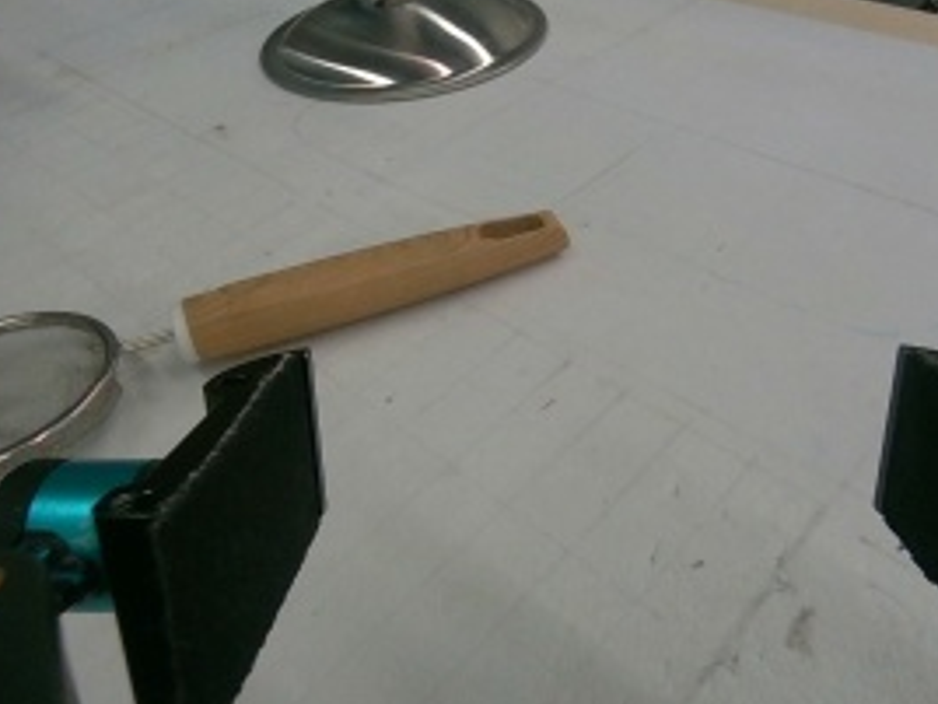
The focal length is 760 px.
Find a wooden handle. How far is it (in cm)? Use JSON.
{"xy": [267, 309], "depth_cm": 21.7}
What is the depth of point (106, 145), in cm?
33.5
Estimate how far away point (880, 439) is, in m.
0.19
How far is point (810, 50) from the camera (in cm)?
34.8
